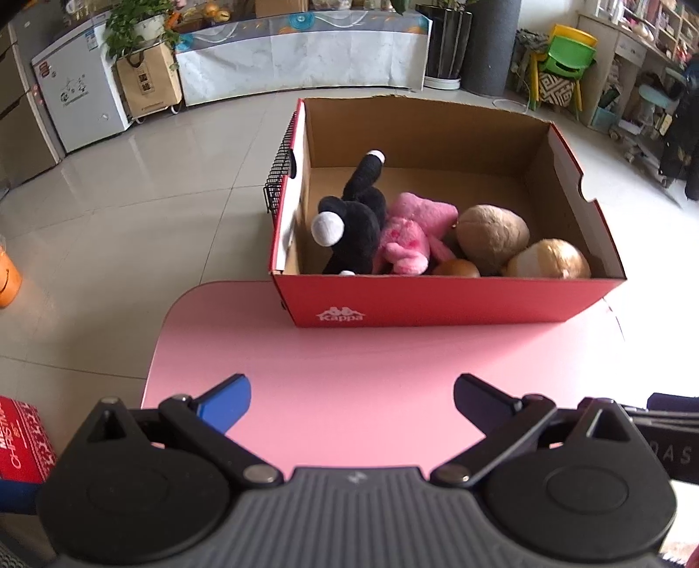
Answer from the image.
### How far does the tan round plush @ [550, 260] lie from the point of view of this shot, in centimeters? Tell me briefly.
Relative to the camera, the tan round plush @ [550, 260] sits at a depth of 26 cm.

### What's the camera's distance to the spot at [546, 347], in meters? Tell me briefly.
The spot at [546, 347] has a depth from the camera of 0.32 m.

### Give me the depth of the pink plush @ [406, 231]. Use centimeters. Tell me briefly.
Looking through the camera, the pink plush @ [406, 231] is about 33 cm away.

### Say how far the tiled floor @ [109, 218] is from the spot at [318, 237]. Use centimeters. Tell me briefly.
The distance separating the tiled floor @ [109, 218] and the spot at [318, 237] is roughly 102 cm.

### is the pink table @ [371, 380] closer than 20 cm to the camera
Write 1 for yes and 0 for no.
0

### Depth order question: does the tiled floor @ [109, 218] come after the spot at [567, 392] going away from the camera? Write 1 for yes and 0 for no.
1

